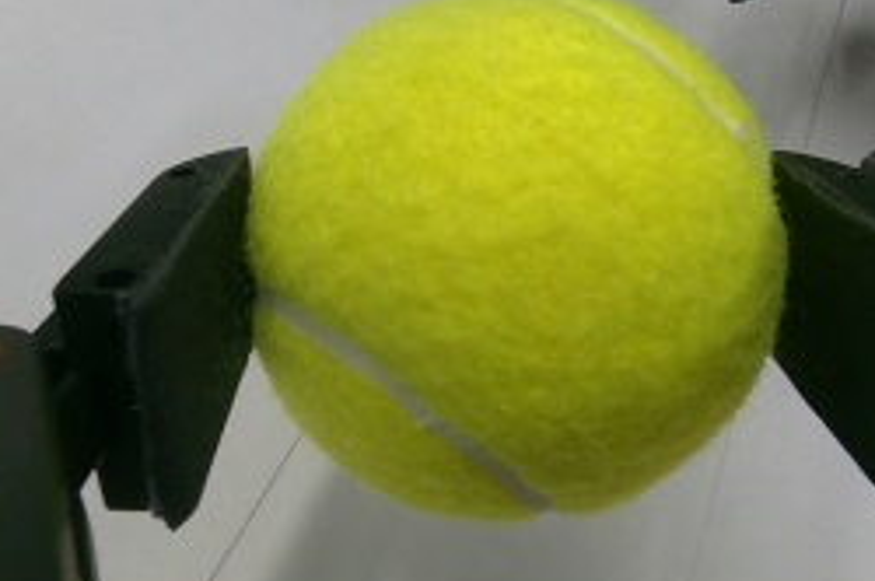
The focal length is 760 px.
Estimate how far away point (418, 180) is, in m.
0.080
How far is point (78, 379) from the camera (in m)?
0.074
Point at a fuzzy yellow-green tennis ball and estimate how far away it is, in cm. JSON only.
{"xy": [516, 229], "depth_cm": 7.7}
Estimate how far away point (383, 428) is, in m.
0.087
